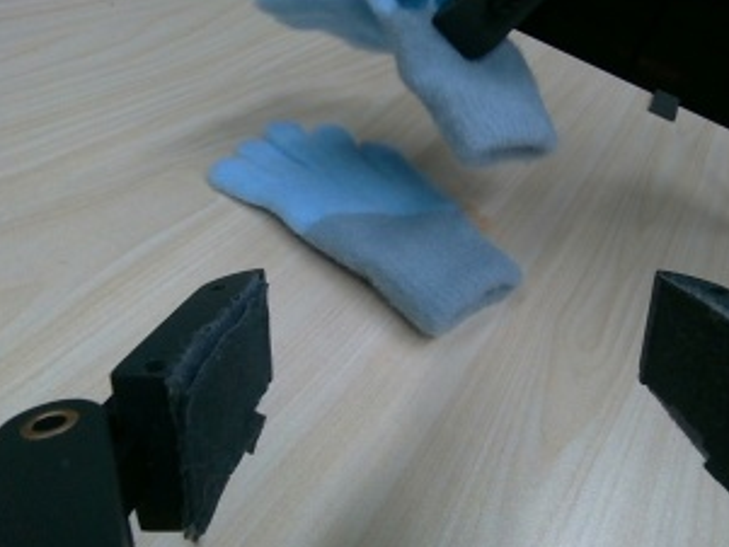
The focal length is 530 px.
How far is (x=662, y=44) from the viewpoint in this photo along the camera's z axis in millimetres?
1023

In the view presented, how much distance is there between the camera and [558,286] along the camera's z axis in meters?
0.223

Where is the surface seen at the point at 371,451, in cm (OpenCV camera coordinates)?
(0.3, 5.3, 15.9)

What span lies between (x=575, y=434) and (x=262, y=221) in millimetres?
143

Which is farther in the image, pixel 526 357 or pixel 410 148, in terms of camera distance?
pixel 410 148

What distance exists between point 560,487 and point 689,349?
0.313ft

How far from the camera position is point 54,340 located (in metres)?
0.168

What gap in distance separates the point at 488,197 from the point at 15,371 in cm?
20.1

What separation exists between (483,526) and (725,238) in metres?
0.227

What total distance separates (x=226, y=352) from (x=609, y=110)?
36.2 cm

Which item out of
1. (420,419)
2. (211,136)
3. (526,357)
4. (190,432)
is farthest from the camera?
(211,136)

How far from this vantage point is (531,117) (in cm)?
18.7

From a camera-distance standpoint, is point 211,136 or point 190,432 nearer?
point 190,432

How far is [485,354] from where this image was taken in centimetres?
19.1

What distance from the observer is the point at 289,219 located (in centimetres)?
21.2

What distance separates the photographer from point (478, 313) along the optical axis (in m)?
0.204

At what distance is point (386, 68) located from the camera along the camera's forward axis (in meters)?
0.333

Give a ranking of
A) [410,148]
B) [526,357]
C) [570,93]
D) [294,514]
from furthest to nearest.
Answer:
[570,93] > [410,148] > [526,357] > [294,514]

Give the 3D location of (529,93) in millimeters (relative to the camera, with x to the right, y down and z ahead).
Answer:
(63, -69, 195)

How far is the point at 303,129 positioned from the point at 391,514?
182mm

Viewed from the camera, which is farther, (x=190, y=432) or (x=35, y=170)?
(x=35, y=170)

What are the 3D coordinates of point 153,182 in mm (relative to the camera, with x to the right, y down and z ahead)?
(-86, -37, 223)

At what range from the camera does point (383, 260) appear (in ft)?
0.631
